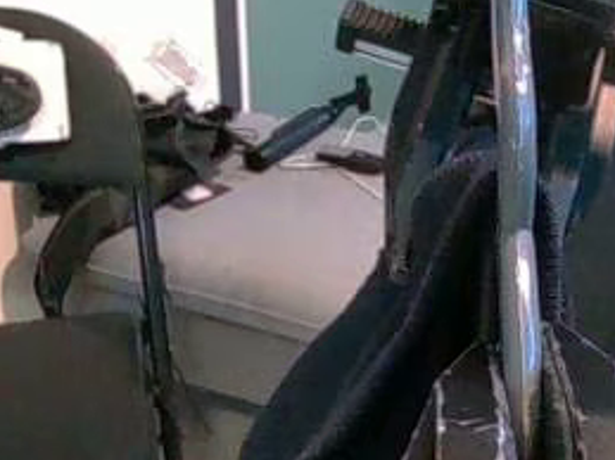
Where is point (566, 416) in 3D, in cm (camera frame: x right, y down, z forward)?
(2.3, 1.6, 8.2)

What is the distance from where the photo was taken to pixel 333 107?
1317 millimetres

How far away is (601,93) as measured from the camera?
0.670ft

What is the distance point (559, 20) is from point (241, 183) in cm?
102.5

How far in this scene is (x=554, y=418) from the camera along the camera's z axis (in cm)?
8.4

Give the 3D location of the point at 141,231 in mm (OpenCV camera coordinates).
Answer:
(-154, -1, 933)

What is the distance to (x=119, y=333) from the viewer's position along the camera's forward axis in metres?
0.954

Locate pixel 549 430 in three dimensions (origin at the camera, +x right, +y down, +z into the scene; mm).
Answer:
(22, 18, 83)

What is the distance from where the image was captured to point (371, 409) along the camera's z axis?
117 mm

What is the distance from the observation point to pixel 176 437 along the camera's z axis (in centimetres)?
91.0

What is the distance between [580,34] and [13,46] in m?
0.796

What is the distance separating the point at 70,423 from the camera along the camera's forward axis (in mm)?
872

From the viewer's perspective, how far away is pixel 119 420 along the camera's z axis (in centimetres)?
87.1

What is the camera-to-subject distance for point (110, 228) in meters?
1.117
